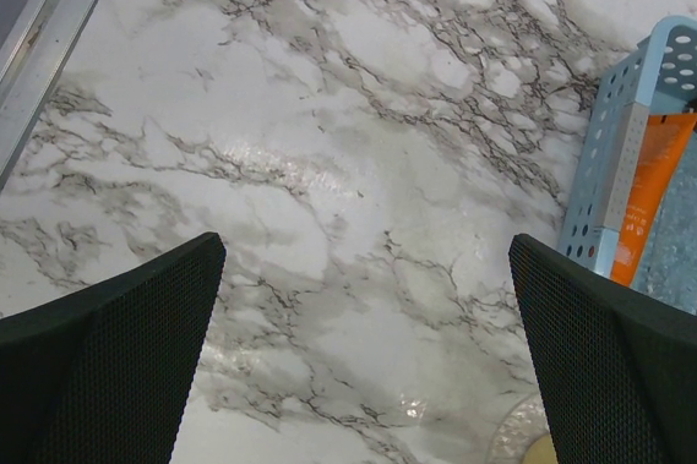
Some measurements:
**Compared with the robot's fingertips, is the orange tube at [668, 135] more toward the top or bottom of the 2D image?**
Top.

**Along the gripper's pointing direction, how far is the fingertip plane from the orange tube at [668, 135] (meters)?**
About 0.155 meters.

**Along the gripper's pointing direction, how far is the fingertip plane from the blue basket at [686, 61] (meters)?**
About 0.199 meters.

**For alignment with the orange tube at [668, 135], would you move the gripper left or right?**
Right.

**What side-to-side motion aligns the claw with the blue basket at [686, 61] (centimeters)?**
Right by 21.7 centimeters.

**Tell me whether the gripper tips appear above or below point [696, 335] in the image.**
Above.

